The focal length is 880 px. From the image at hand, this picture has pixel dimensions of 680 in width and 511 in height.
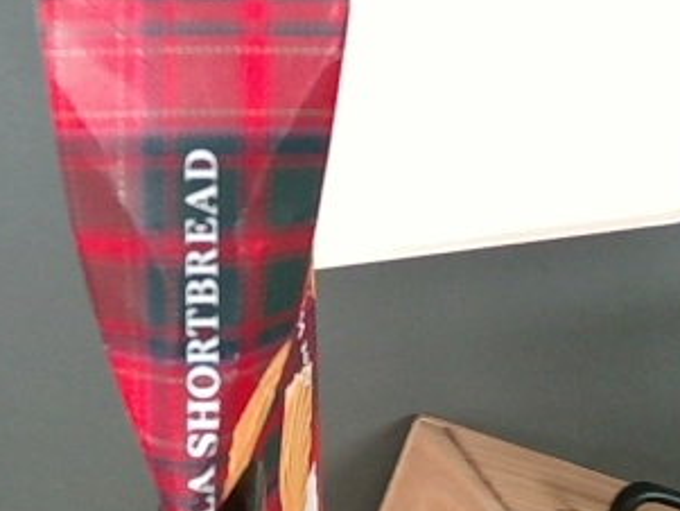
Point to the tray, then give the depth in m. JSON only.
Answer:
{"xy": [516, 28], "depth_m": 0.554}

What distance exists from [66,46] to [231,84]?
23mm

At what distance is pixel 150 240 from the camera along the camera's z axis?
0.117 metres

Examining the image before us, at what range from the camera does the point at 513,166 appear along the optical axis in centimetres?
57.1

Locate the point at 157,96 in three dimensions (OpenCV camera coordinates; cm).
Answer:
(-2.4, -2.1, 11.2)

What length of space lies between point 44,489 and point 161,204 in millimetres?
504

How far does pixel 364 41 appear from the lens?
54.0 centimetres

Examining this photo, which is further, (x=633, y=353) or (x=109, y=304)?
(x=633, y=353)

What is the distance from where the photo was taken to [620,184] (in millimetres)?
586

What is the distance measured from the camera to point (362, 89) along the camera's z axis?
54.5 centimetres

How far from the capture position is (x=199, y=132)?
0.114m

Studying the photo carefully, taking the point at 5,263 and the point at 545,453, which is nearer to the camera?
the point at 5,263

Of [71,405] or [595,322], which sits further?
[595,322]

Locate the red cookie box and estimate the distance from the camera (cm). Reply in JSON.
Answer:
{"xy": [199, 254], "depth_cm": 11.8}

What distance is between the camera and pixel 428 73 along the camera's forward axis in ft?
1.805

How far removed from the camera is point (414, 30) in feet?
1.783

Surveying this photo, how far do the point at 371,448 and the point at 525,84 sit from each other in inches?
10.15

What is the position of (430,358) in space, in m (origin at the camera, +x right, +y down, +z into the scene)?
(0.058, 0.067, 0.588)

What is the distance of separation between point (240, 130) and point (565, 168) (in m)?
0.491
